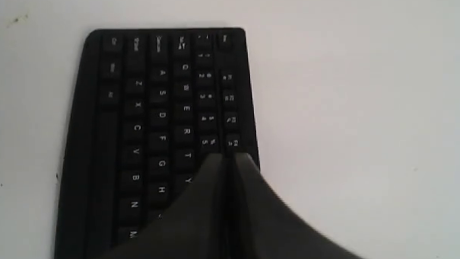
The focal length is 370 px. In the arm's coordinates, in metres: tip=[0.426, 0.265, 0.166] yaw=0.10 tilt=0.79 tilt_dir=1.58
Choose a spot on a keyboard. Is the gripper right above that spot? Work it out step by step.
Keyboard: pixel (163, 95)
Spot straight below the gripper: (197, 238)
Gap right in the image ~ -0.033 m
Gap up in the image ~ 0.106 m
Image right, in the arm's axes = (cos(yaw), sin(yaw)) = (cos(0.10), sin(0.10)) = (0.995, 0.100)
Image up, in the arm's axes = (-sin(yaw), cos(yaw)) = (-0.100, 0.995)
Move = gap right * image right + gap up * image up = -0.033 * (0.995, 0.100) + 0.106 * (-0.100, 0.995) = (-0.043, 0.102) m
Target = tip + move = (0.426, 0.265) + (-0.043, 0.102) = (0.383, 0.367) m
Length of the move = sqrt((-0.043)**2 + 0.102**2) = 0.111 m
Lined up (within 0.02 m)? 0.111 >= 0.02, so no
